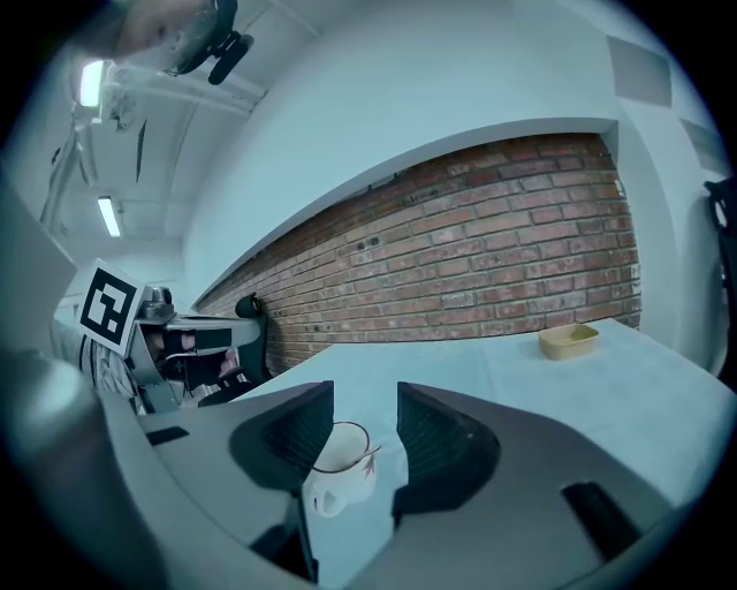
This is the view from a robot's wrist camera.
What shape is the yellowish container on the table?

It is a shallow, roughly rectangular open container.

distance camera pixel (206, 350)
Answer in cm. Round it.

13

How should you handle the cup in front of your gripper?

Grip it gently and keep it upright.

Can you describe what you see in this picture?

Past my two gripper fingers I see a white cup and a yellowish container on a pale table, with a red brick wall behind them and a black-and-white marker off to the left.

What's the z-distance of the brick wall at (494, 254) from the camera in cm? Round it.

49

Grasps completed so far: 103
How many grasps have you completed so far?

103 grasps

